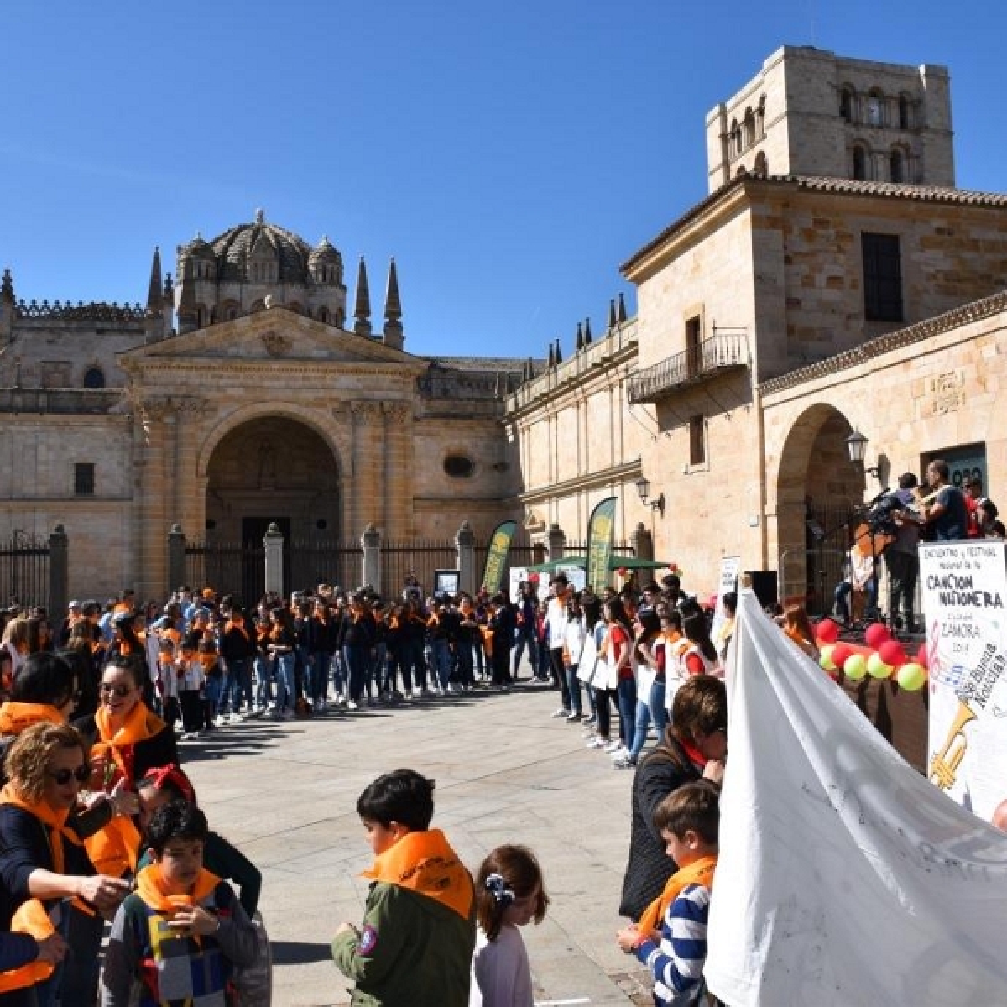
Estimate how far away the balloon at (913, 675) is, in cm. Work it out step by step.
Opposite edges: (895, 677), (927, 677)
True size ≈ 21.7 cm
Size in the image = 927 - 895 = 32 px
Focal length ≈ 1070 px
Distance = focal length * true size / size in the image = 1070 * 21.7 / 32 = 725.6 cm
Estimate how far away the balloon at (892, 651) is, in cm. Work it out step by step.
Opposite edges: (878, 653), (906, 653)
True size ≈ 20.7 cm
Size in the image = 906 - 878 = 28 px
Distance = focal length * true size / size in the image = 1070 * 20.7 / 28 = 791.0 cm
